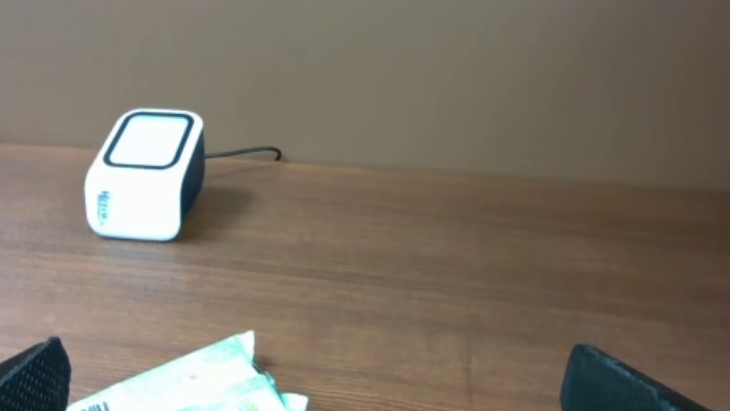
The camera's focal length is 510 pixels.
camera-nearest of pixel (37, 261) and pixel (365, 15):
pixel (37, 261)
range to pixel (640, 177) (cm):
64
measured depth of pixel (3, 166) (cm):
56
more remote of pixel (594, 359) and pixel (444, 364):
pixel (444, 364)
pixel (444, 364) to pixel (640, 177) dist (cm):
42
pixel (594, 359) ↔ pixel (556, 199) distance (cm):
52
